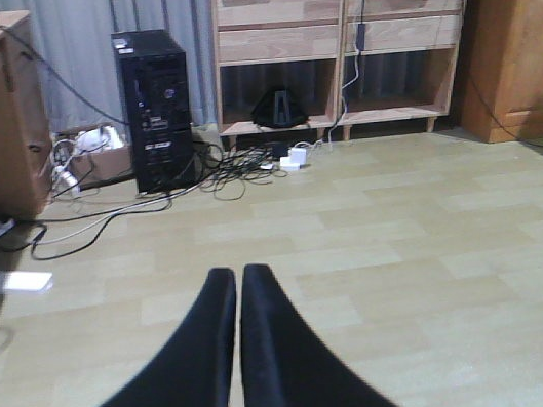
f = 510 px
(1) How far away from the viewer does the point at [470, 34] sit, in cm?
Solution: The camera is 253.8 centimeters from the point at [470, 34].
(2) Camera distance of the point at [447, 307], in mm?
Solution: I'd estimate 1520 millimeters.
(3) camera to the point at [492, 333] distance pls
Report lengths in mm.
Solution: That's 1428 millimeters.
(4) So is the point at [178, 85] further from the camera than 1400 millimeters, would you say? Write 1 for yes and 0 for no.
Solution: 1
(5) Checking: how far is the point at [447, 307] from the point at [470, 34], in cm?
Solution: Straight line: 159.5 centimeters.
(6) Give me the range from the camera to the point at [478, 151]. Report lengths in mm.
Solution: Maybe 2489 millimeters.
